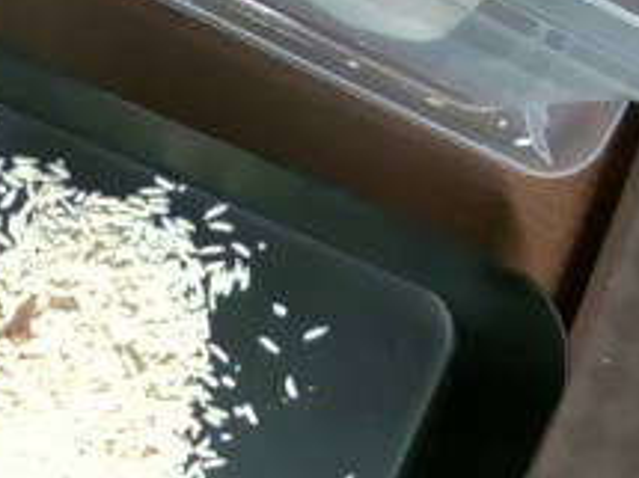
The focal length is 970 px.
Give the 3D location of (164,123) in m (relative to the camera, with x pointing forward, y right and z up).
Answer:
(0.238, -0.039, 0.029)

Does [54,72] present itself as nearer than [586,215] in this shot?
Yes

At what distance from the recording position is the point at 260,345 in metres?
0.267

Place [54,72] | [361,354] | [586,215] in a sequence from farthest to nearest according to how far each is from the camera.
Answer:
1. [586,215]
2. [361,354]
3. [54,72]

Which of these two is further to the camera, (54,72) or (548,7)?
(54,72)

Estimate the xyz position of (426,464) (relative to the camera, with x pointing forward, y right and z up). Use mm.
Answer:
(282, 29, -64)

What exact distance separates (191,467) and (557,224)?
125 mm

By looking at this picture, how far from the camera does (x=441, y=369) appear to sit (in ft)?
0.938

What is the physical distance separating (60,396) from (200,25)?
0.106 metres

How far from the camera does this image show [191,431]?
0.262 meters

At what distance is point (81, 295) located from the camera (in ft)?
0.819

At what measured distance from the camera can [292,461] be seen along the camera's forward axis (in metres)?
0.273

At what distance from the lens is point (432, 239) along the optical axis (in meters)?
0.254

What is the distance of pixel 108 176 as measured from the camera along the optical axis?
25.1cm

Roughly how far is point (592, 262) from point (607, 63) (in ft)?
0.359

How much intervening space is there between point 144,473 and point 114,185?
0.079 meters

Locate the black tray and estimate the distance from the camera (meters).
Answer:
(491, 458), 0.271 meters

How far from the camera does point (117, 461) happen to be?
0.255 m
